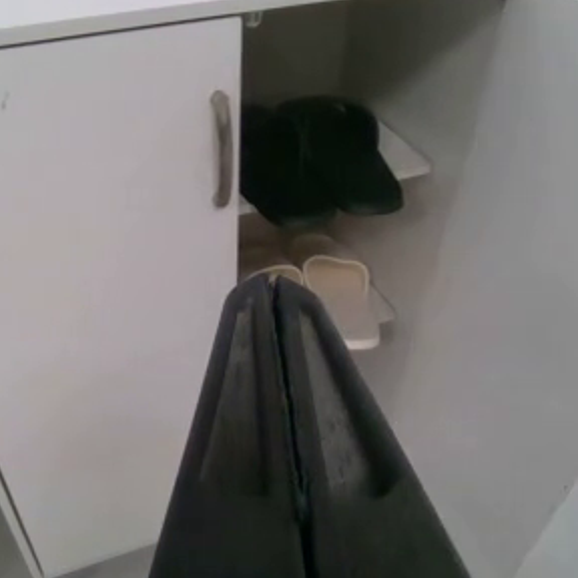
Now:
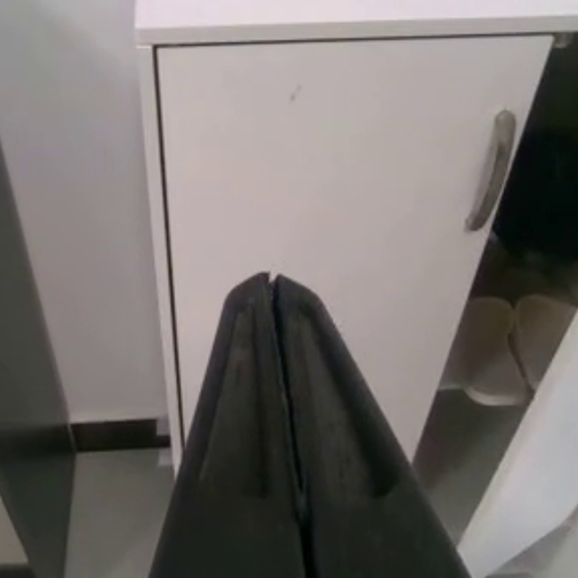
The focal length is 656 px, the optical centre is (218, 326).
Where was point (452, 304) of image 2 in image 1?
[224, 280]
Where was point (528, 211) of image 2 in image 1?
[284, 183]
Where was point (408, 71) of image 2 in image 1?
[110, 65]
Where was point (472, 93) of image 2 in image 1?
[179, 78]
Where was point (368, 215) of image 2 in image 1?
[115, 210]
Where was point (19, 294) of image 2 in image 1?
out of view
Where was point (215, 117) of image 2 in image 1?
out of view
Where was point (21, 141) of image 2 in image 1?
out of view
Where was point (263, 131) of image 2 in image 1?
out of view
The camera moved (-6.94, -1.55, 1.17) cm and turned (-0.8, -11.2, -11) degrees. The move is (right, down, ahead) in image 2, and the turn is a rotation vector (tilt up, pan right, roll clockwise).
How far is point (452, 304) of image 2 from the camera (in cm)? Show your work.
In image 1: (224, 280)
Lens distortion: small
Without the rotation = (224, 280) rotated by (0.8, 11.2, 11) degrees = (363, 284)
Shift in x = 363 - 452 = -89 px
Pixels from centre = 363 - 218 = 145 px
Depth = (focal length * move right - pixels from centre * move ahead) / shift = (656 * (-6.94) - 145 * 1.17) / (-89) = (-4552.64 - 169.65) / (-89) = -4722.29 / (-89) = 53.1 cm
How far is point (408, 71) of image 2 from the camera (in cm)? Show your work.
In image 1: (110, 65)
Lens distortion: small
Without the rotation = (110, 65) rotated by (0.8, 11.2, 11) degrees = (291, 52)
Shift in x = 291 - 408 = -117 px
Pixels from centre = 291 - 218 = 73 px
Depth = (focal length * move right - pixels from centre * move ahead) / shift = (656 * (-6.94) - 73 * 1.17) / (-117) = (-4552.64 - 85.41) / (-117) = -4638.05 / (-117) = 39.6 cm
